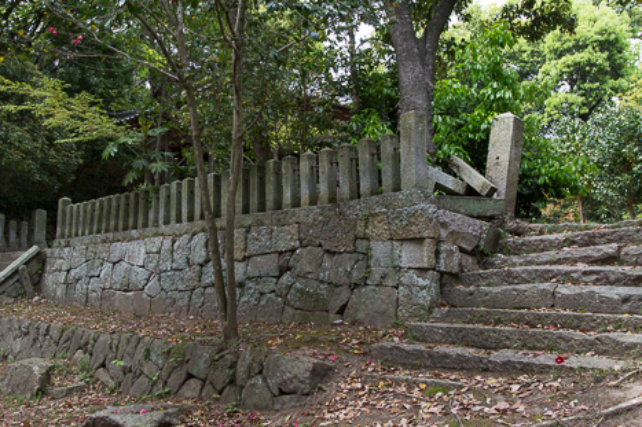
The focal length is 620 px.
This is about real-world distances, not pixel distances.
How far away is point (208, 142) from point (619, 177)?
371 inches

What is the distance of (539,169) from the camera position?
878cm

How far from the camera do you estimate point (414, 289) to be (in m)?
5.75

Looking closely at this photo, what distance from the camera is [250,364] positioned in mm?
5373

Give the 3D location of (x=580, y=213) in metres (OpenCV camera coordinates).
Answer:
(5.35, -0.02, 13.02)

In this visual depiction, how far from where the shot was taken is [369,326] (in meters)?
5.97

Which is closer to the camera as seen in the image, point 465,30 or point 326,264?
point 326,264

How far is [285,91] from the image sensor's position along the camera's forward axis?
823 centimetres

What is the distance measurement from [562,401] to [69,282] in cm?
919

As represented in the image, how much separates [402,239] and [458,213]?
0.77 meters

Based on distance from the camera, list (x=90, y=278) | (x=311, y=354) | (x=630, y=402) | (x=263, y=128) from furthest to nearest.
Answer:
1. (x=90, y=278)
2. (x=263, y=128)
3. (x=311, y=354)
4. (x=630, y=402)

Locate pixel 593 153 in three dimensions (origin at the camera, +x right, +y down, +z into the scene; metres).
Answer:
(5.88, -1.33, 13.61)

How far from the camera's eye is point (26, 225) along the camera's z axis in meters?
13.1

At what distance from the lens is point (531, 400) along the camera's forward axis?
4.00m

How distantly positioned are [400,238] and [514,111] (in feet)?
16.0

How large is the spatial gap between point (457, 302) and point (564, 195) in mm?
4121

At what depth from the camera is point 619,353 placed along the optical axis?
437 cm

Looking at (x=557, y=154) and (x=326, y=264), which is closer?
(x=326, y=264)

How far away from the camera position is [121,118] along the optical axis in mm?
13089

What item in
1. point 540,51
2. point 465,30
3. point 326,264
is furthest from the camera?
point 540,51

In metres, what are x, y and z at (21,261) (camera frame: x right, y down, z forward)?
(-5.78, 0.92, 11.63)

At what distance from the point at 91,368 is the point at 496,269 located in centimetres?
480

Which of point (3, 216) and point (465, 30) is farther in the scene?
point (465, 30)
